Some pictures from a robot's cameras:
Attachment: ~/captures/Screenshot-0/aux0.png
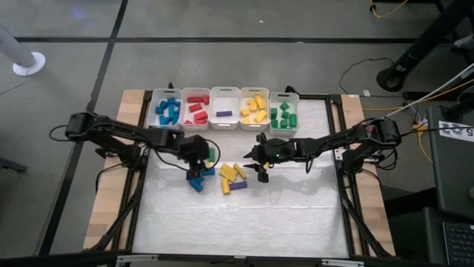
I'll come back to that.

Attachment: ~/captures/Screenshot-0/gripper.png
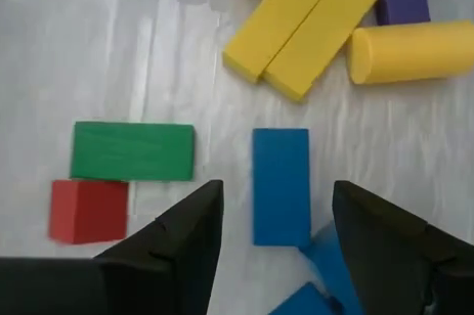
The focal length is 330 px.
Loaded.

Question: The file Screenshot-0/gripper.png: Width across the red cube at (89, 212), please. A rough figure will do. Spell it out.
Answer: Four centimetres.

